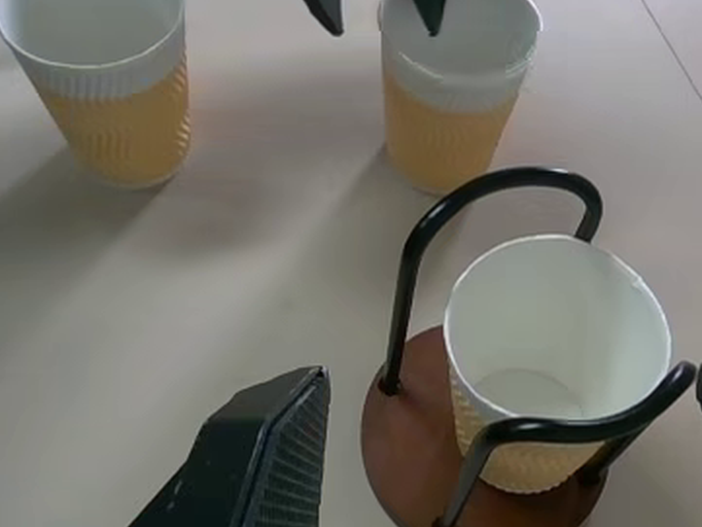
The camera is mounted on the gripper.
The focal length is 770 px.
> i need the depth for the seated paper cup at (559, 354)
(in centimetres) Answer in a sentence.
The seated paper cup at (559, 354) lies at roughly 30.3 centimetres from the camera.
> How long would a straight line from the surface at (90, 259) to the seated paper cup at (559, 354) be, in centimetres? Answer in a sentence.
A straight line from the surface at (90, 259) to the seated paper cup at (559, 354) would be 21.2 centimetres long.
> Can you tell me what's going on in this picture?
Three cups with white rims and yellowish-orange textured sides are on a pale surface, one of them in a holder with black curved rods and a round brown base, with dark gripper parts at the edges of the view.
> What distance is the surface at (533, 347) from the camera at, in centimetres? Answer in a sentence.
Seen from the camera, the surface at (533, 347) lies at a depth of 30.4 centimetres.
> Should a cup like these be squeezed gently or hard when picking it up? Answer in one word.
Gently
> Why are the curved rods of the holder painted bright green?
The holder's curved rods are black, not green.
